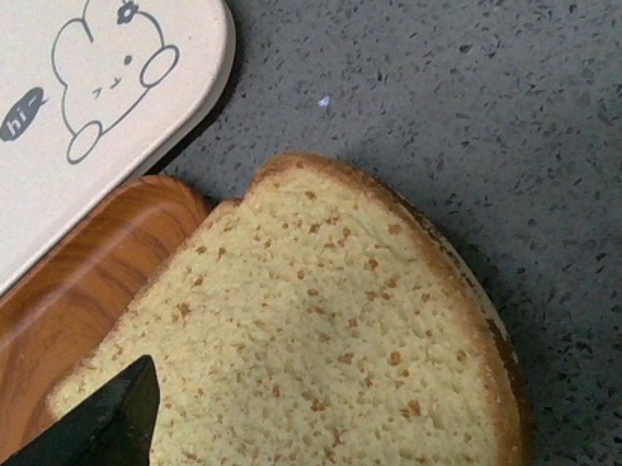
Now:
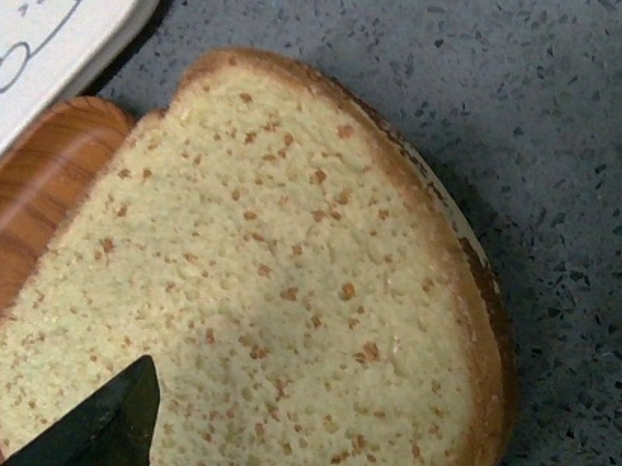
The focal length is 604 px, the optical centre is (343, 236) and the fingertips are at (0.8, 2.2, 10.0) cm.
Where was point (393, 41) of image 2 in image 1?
[426, 140]
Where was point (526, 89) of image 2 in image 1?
[538, 187]
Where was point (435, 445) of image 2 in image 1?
out of view
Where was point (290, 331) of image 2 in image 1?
[346, 388]
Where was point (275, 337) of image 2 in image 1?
[333, 393]
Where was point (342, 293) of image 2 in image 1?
[391, 360]
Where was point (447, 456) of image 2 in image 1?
out of view
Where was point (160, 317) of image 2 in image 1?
[231, 373]
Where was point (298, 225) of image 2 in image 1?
[354, 302]
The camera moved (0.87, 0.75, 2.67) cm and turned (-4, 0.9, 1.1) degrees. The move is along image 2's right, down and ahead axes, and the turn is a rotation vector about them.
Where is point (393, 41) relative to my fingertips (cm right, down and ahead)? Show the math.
Same point in image 1: (426, 140)
Lens distortion: small
Corrected for the turn = (426, 140) rotated by (4, -0.9, -1.1) degrees = (415, 95)
Parallax in y = 95 - 41 = 54 px
Pixels from centre = 95 - 236 = -141 px
Depth = (focal length * move down - pixels from centre * move ahead) / parallax = (604 * 0.75 - (-141) * 2.67) / 54 = (453 - (-376.47)) / 54 = 829.47 / 54 = 15.4 cm
Right of the camera = (x - centre x) * depth / focal length = (393 - 343) * 15.4 / 604 = 1.3 cm
Down from the camera = (y - centre y) * depth / focal length = (41 - 236) * 15.4 / 604 = -5.0 cm
Offset = (right, down, depth) - fingertips = (1.3, -5.0, 15.4) - (0.8, 2.2, 10.0) = (0.5, -7.2, 5.4) cm
Between the fingers? no
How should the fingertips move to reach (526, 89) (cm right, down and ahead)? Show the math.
Same point in image 1: (538, 187)
Lens distortion: small
Corrected for the turn = (538, 187) rotated by (4, -0.9, -1.1) degrees = (528, 141)
Parallax in y = 141 - 89 = 52 px
Pixels from centre = 141 - 236 = -95 px
Depth = (focal length * move down - pixels from centre * move ahead) / parallax = (604 * 0.75 - (-95) * 2.67) / 52 = (453 - (-253.65)) / 52 = 706.65 / 52 = 13.6 cm
Right of the camera = (x - centre x) * depth / focal length = (526 - 343) * 13.6 / 604 = 4.1 cm
Down from the camera = (y - centre y) * depth / focal length = (89 - 236) * 13.6 / 604 = -3.3 cm
Offset = (right, down, depth) - fingertips = (4.1, -3.3, 13.6) - (0.8, 2.2, 10.0) = (3.3, -5.5, 3.6) cm
Between the fingers? no
